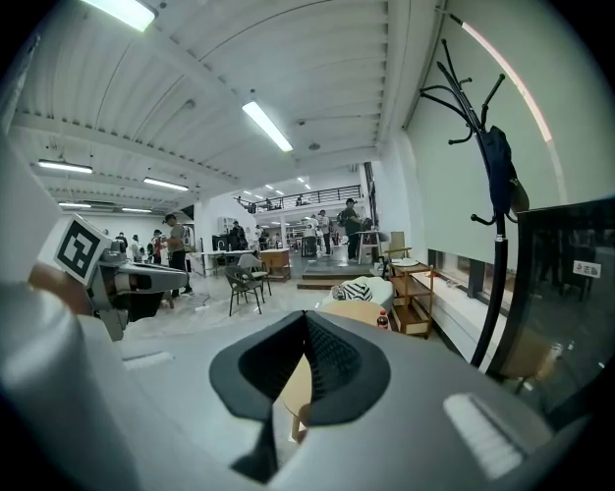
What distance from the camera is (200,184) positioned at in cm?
339.1

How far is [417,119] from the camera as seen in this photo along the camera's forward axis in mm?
1175

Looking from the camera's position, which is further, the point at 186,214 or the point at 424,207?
the point at 186,214

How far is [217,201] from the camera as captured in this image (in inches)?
173.51

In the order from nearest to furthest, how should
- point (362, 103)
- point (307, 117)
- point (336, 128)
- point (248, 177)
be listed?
1. point (362, 103)
2. point (307, 117)
3. point (336, 128)
4. point (248, 177)

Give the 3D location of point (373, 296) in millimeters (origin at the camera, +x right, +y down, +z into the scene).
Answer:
(741, 573, 1554)

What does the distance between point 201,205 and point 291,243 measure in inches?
126.67

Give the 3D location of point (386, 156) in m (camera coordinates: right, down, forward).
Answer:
(1.411, -1.563, 2.200)

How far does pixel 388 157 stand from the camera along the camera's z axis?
2.11 metres

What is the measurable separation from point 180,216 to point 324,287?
19.869ft

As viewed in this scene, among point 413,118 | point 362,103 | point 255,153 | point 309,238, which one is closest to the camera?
point 413,118

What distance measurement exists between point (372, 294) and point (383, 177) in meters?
2.35

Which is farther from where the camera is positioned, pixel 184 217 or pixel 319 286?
pixel 184 217

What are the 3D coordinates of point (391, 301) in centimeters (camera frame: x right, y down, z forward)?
(81.0, 55.4, 129.2)

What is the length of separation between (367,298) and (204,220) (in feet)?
16.05

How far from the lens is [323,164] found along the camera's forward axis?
2.96 metres

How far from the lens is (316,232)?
4569 mm

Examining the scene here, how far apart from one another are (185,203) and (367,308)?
19.828 ft

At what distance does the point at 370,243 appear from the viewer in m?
3.13

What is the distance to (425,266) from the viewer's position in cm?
112.2

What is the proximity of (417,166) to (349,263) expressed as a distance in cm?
245.4

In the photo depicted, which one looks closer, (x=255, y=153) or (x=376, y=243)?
(x=255, y=153)

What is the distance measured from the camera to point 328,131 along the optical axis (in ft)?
6.92
